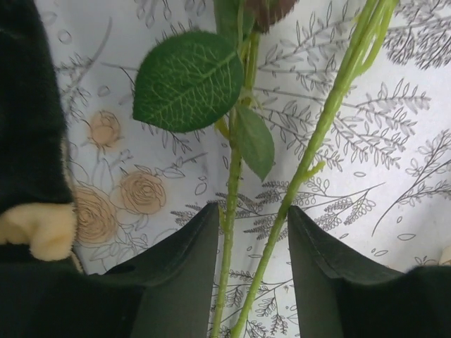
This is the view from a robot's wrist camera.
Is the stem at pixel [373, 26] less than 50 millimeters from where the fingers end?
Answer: no
